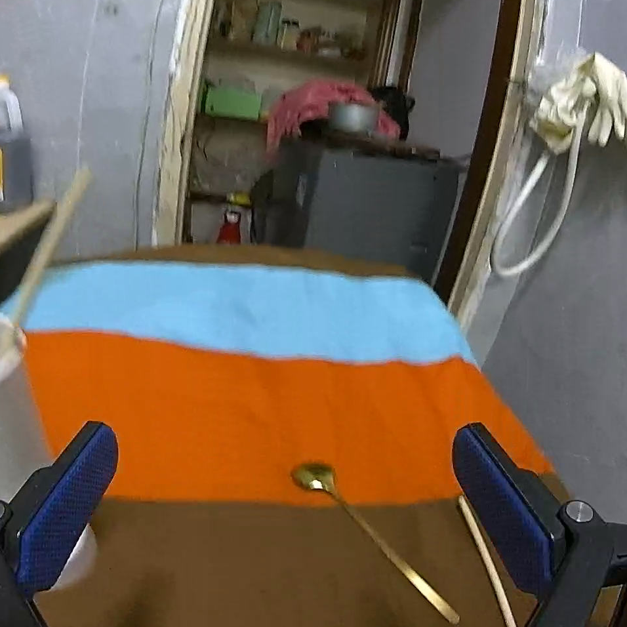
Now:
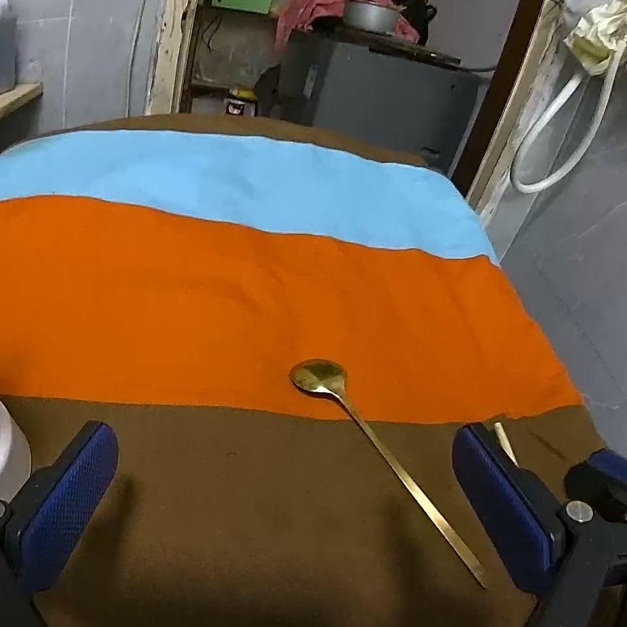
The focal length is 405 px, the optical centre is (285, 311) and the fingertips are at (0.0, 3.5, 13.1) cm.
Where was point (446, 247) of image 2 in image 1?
[423, 353]
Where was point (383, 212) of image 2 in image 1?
[366, 328]
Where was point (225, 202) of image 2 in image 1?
[232, 332]
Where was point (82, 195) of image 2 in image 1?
[113, 331]
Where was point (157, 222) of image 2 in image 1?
[177, 353]
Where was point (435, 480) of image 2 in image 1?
[410, 549]
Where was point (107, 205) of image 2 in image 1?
[135, 340]
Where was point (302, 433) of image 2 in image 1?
[299, 519]
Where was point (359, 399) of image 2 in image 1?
[346, 489]
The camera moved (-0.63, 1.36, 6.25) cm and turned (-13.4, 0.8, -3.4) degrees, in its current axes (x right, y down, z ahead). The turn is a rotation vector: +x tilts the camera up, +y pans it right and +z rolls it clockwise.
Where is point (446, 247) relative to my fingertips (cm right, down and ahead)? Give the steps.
Same point in image 1: (423, 353)
Lens distortion: too large to triangulate
Depth by eye ≈ 33.2 cm
Right of the camera ≈ 14.1 cm
Down from the camera ≈ -5.6 cm
Offset = (right, down, depth) − fingertips = (14.1, -5.6, 33.2) − (0.0, 3.5, 13.1) = (14.1, -9.1, 20.1) cm
Would the fingertips close on that exact spot? no
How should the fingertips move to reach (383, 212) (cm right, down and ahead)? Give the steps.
Same point in image 1: (366, 328)
Lens distortion: too large to triangulate
Depth by eye ≈ 34.1 cm
Right of the camera ≈ 8.6 cm
Down from the camera ≈ -8.7 cm
Offset = (right, down, depth) − fingertips = (8.6, -8.7, 34.1) − (0.0, 3.5, 13.1) = (8.6, -12.2, 21.0) cm
Would the fingertips close on that exact spot? no
